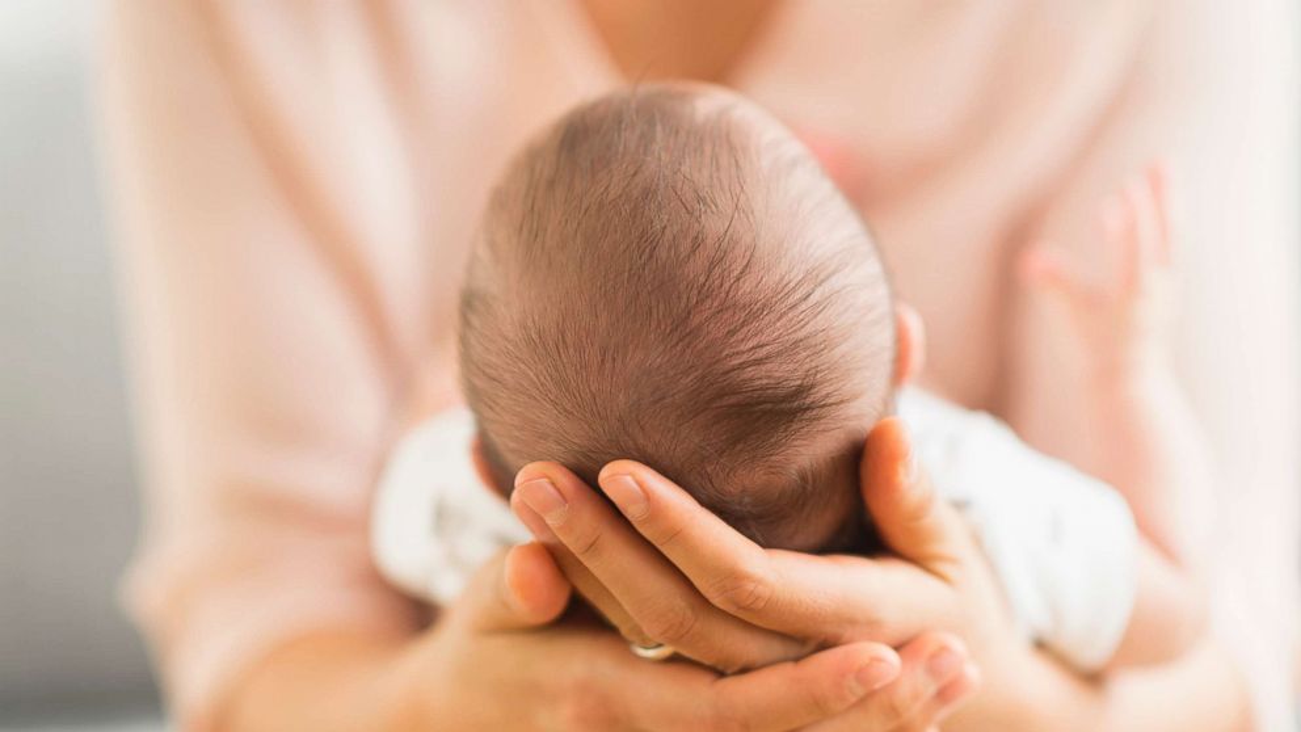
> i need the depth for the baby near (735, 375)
Its depth is about 412 millimeters.
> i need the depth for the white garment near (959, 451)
Its depth is about 511 millimeters.
